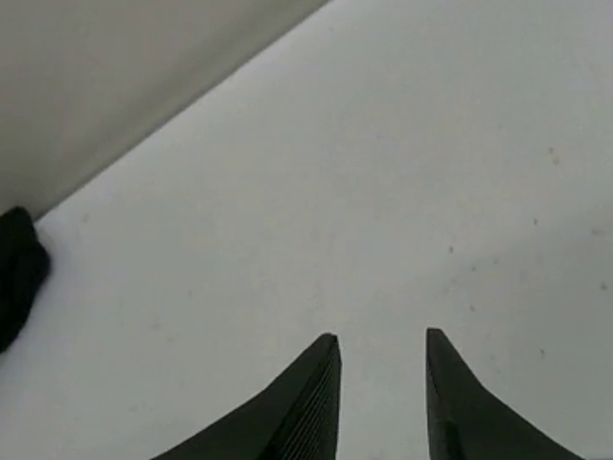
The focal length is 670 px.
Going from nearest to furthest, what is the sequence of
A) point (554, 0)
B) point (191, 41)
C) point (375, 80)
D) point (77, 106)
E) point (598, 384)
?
point (598, 384) < point (554, 0) < point (375, 80) < point (191, 41) < point (77, 106)

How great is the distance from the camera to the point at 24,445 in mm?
619

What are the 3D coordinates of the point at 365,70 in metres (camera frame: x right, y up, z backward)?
(0.044, 0.117, -0.498)

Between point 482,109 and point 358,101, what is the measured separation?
0.111m

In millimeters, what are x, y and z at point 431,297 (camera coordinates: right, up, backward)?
(72, -38, -377)

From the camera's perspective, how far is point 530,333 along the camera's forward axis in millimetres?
325

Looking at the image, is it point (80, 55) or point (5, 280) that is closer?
point (80, 55)

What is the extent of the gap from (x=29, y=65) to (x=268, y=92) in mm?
231

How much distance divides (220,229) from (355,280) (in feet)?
0.517

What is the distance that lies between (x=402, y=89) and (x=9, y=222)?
1.665 feet

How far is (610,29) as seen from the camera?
0.362 meters

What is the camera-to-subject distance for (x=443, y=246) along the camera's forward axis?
385mm

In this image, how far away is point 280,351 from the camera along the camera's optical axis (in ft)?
1.456

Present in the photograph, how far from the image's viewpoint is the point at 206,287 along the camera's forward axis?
0.526 metres

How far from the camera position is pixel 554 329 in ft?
1.040

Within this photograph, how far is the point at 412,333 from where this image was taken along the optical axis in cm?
37.6

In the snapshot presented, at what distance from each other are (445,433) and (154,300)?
19.60 inches

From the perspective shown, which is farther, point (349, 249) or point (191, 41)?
point (191, 41)

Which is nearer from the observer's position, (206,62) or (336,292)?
(336,292)

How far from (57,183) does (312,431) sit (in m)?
0.741

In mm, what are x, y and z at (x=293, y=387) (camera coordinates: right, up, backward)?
(-2, -26, -111)

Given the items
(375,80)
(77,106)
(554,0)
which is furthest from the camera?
(77,106)

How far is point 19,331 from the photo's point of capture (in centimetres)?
70.9
